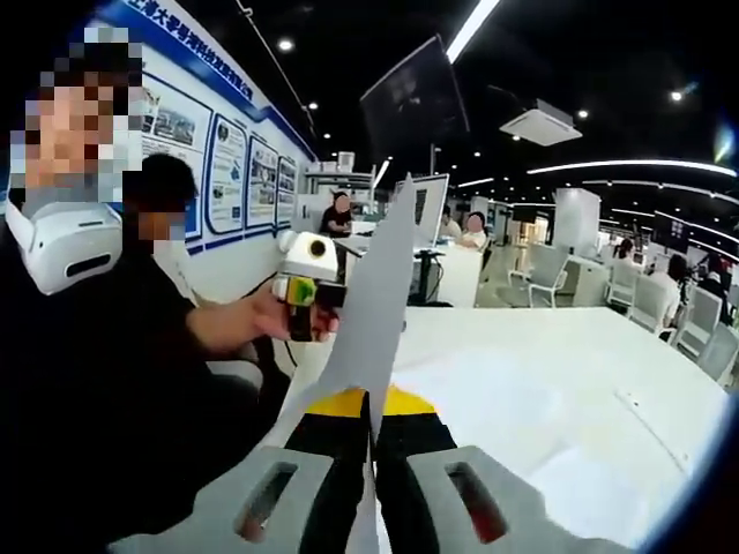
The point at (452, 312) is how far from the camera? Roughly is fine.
roughly 2 ft
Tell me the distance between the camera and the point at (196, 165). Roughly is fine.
roughly 4 ft
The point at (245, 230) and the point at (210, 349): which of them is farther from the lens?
the point at (245, 230)
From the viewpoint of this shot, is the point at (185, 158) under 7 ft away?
yep
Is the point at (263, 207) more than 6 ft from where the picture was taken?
yep
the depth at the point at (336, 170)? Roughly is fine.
roughly 15 ft
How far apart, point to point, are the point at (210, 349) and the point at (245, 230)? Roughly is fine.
roughly 8 ft
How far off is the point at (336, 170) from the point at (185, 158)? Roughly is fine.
roughly 12 ft
